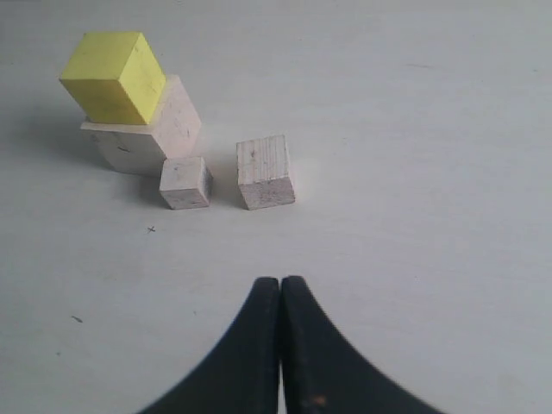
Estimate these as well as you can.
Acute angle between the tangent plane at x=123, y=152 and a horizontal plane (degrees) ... 90
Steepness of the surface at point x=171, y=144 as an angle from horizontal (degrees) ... 89
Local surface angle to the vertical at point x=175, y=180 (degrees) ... 90
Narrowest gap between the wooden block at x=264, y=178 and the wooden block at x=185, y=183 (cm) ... 4
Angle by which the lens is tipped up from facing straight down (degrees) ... 31
